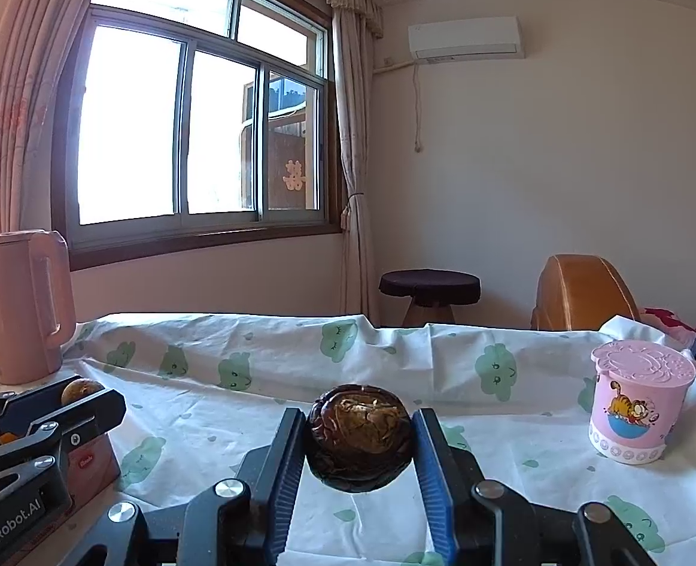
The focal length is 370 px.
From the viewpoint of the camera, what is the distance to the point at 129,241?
1.254 meters

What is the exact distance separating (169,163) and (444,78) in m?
1.915

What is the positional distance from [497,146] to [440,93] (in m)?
0.564

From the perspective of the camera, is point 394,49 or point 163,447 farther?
point 394,49

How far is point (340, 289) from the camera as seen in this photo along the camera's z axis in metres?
2.494

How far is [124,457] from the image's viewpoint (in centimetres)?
24.8

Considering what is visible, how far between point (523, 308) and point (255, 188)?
1.818 metres

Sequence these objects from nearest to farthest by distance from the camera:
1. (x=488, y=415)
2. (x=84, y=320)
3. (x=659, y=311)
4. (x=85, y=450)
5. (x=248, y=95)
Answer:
(x=85, y=450), (x=488, y=415), (x=84, y=320), (x=659, y=311), (x=248, y=95)

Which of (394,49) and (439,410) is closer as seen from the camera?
(439,410)

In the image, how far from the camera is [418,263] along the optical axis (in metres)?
2.552

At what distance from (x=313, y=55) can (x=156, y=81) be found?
136.4 centimetres

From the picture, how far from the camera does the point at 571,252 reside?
2.034 metres

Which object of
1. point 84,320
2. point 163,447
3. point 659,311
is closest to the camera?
point 163,447

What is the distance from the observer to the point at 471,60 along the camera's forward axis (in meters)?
2.146

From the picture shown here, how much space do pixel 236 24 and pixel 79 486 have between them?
2093 millimetres

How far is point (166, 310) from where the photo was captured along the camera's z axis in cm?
137.9

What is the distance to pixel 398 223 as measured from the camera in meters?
2.585

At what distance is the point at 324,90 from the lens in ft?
7.427

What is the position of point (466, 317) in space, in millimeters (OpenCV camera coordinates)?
(816, 229, 2433)

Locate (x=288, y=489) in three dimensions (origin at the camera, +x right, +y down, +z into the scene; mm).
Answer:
(-16, 52, 82)

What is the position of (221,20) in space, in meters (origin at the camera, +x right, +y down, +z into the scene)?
(-0.671, -1.429, 1.514)

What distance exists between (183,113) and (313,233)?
107.9 centimetres
